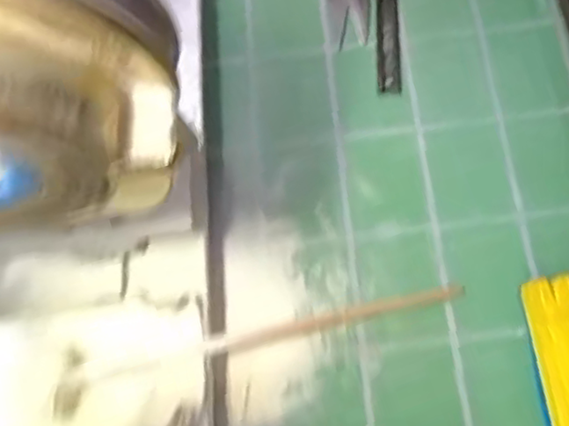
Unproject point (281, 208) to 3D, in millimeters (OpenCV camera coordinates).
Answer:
(-1, -3, 301)

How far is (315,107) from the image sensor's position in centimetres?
30.9

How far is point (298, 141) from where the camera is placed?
1.005ft

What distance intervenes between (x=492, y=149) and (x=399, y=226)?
57 mm

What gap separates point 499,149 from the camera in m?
0.292

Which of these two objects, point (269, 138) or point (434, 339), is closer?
point (434, 339)

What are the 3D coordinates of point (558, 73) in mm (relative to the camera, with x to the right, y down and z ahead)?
(132, -67, 296)

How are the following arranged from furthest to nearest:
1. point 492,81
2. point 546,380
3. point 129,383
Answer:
point 492,81 > point 129,383 > point 546,380

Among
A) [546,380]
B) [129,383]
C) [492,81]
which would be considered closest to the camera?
[546,380]

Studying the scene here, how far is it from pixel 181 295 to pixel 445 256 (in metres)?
0.112

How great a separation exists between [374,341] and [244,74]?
0.459 ft

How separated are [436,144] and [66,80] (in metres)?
0.193

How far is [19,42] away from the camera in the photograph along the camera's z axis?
136 mm

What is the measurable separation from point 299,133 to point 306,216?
1.58 inches

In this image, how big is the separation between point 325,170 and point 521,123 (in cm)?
9.5

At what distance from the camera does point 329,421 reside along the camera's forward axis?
277 mm

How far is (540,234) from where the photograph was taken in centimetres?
27.8

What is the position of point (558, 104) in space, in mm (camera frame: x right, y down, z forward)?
(129, -51, 292)

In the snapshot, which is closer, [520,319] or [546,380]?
[546,380]

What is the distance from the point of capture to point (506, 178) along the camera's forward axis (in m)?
0.288

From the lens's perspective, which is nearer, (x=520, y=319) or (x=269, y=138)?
(x=520, y=319)

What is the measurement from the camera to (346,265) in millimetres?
290

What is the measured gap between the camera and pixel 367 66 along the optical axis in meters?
0.313
